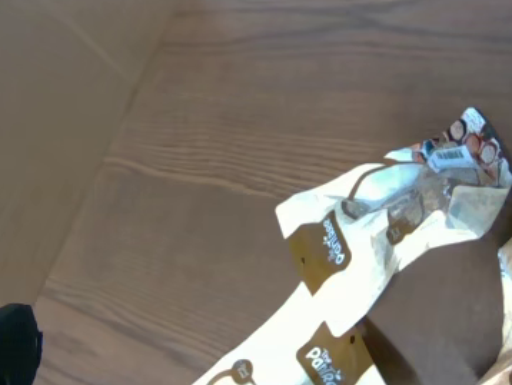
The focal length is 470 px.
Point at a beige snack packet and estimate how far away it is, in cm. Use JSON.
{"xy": [412, 203], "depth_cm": 41.5}
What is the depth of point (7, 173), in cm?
56.1
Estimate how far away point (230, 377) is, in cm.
45.0
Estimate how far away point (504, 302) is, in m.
0.381
